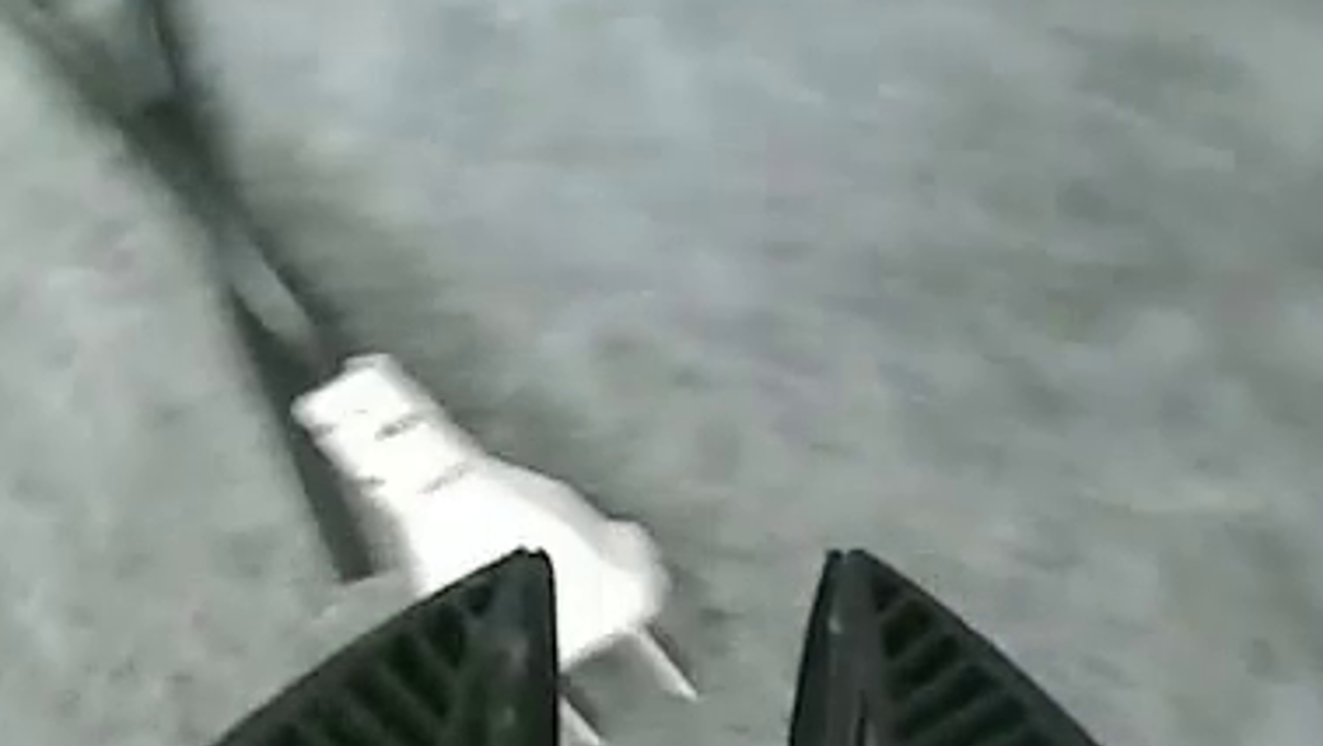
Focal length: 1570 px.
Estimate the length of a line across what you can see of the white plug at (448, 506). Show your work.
Real size ≈ 5.3 cm
Endpoints: (297, 405), (675, 659)
Size in pixels = √((675 − 297)² + (659 − 405)²) = 455 px
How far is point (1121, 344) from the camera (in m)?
0.169
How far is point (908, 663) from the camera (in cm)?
11.5
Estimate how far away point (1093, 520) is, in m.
0.177
